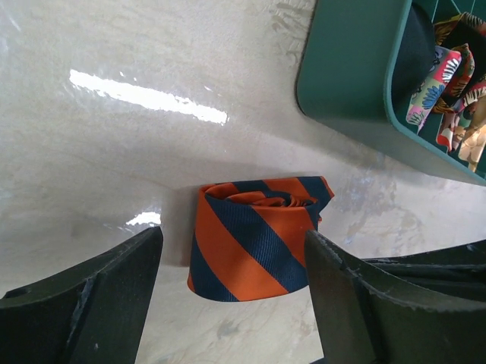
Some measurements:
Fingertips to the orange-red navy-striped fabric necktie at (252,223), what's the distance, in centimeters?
2.4cm
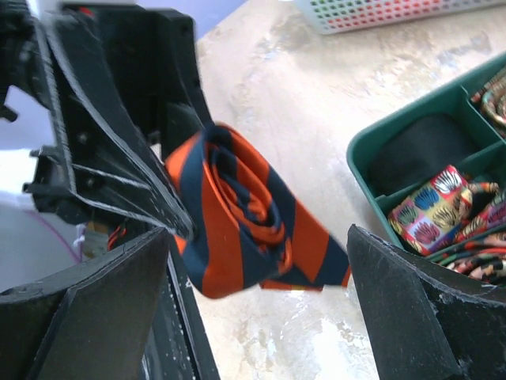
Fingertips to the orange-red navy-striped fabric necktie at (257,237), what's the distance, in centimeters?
1.0cm
